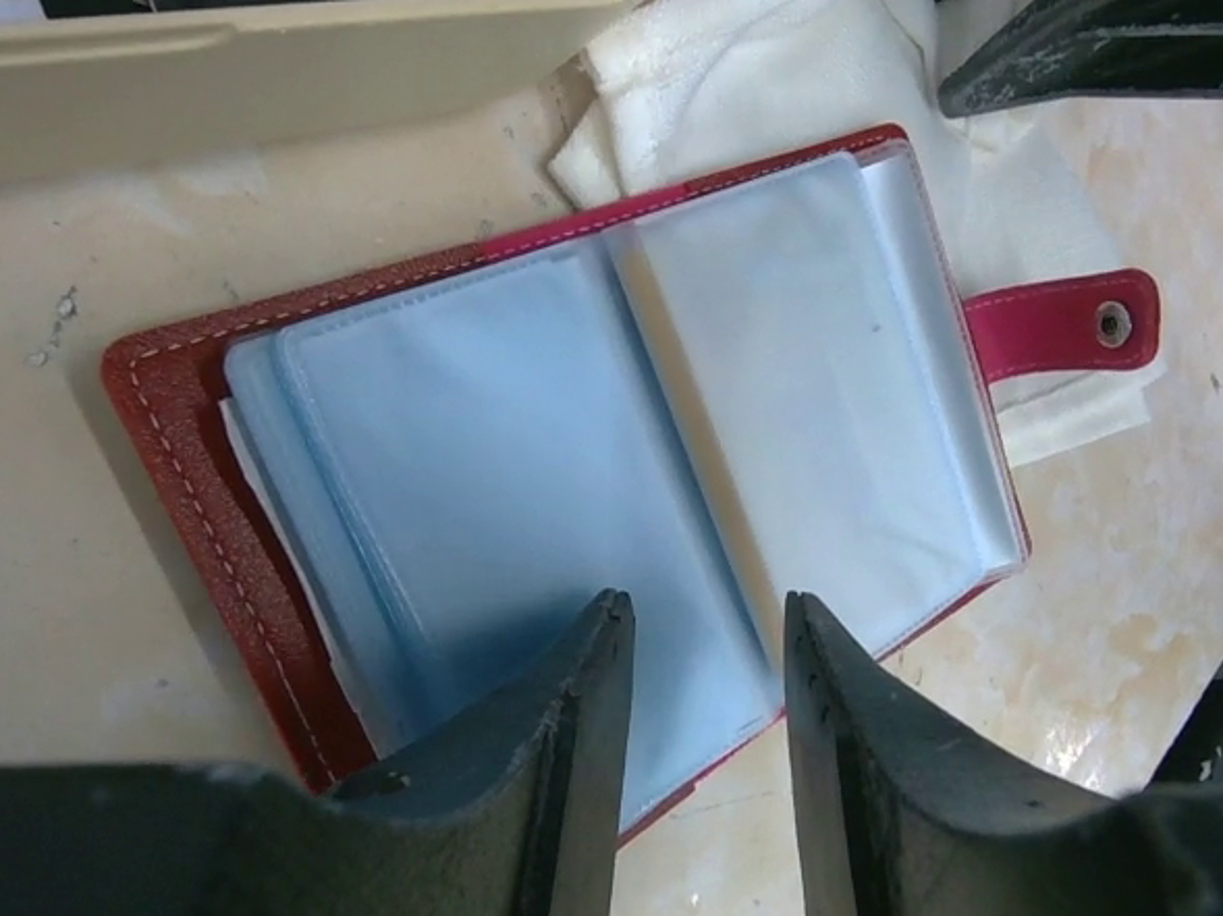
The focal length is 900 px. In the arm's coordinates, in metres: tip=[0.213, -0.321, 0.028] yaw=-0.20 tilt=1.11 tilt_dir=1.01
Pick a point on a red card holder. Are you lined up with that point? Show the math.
Red card holder: at (1076, 322)
Where the gripper would land if lowered vertically: (669, 614)
Offset right in the picture ≈ 0.086 m
Offset up in the picture ≈ 0.062 m
Picture right, in the arm's axes = (cos(yaw), sin(yaw)) = (cos(-0.20), sin(-0.20)) = (0.980, -0.199)
Picture up, in the arm's axes = (-sin(yaw), cos(yaw)) = (0.199, 0.980)
Move = offset right × picture right + offset up × picture up = 0.086 × (0.980, -0.199) + 0.062 × (0.199, 0.980) = (0.097, 0.044) m
Goal = tip + move = (0.213, -0.321) + (0.097, 0.044) = (0.310, -0.277) m
Distance to move = √(0.097² + 0.044²) = 0.107 m
Lined up (within 0.02 m)? 0.107 ≥ 0.02, so no
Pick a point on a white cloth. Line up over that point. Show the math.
White cloth: at (736, 82)
Where the gripper would land if lowered vertically: (669, 614)
Offset right in the picture ≈ 0.016 m
Offset up in the picture ≈ 0.107 m
Picture right, in the arm's axes = (cos(yaw), sin(yaw)) = (cos(-0.20), sin(-0.20)) = (0.980, -0.199)
Picture up, in the arm's axes = (-sin(yaw), cos(yaw)) = (0.199, 0.980)
Move = offset right × picture right + offset up × picture up = 0.016 × (0.980, -0.199) + 0.107 × (0.199, 0.980) = (0.037, 0.102) m
Goal = tip + move = (0.213, -0.321) + (0.037, 0.102) = (0.250, -0.219) m
Distance to move = √(0.037² + 0.102²) = 0.109 m
Lined up before moving (within 0.02 m)? 0.109 ≥ 0.02, so no
